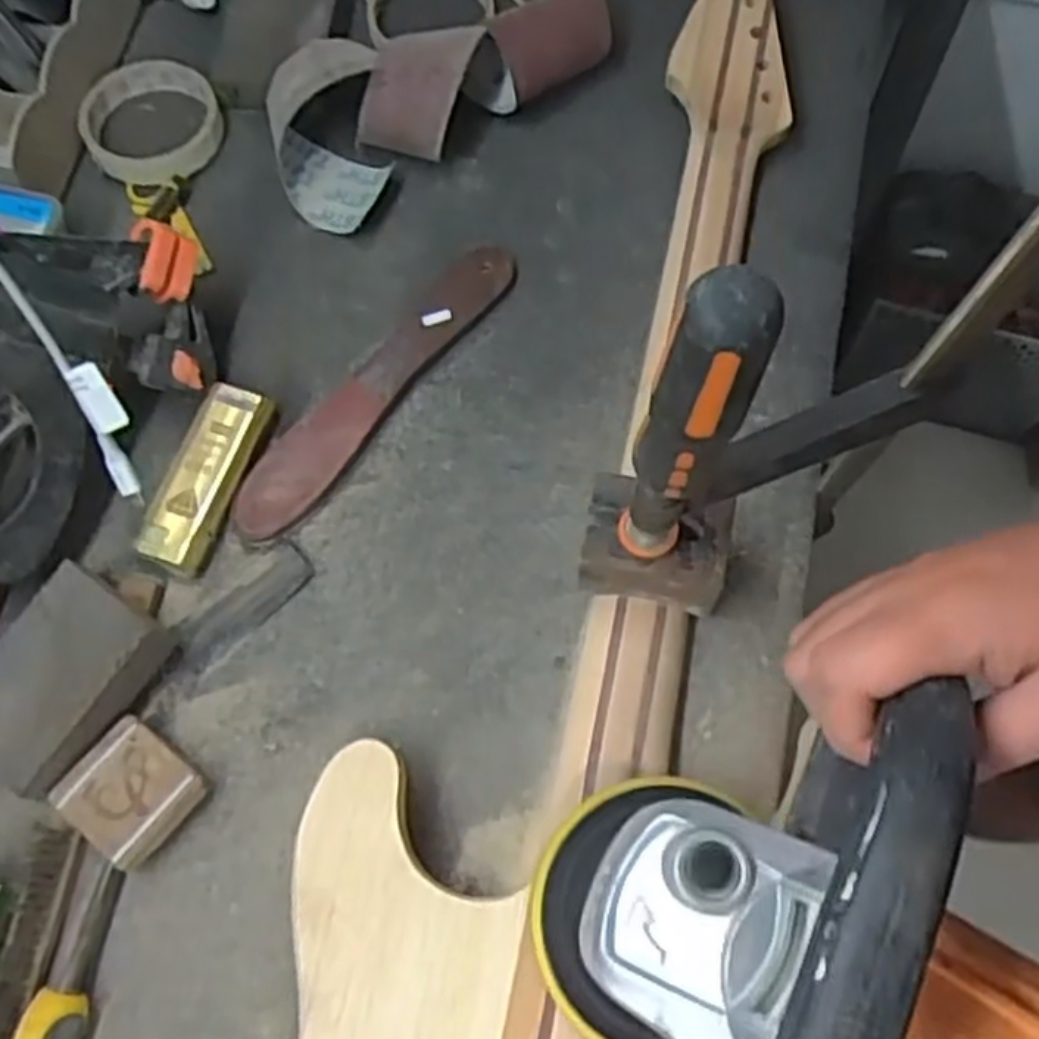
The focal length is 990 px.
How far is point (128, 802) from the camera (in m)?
0.479
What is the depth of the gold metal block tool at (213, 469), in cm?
55.2
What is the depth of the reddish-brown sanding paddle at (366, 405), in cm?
57.4
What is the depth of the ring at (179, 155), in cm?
63.2
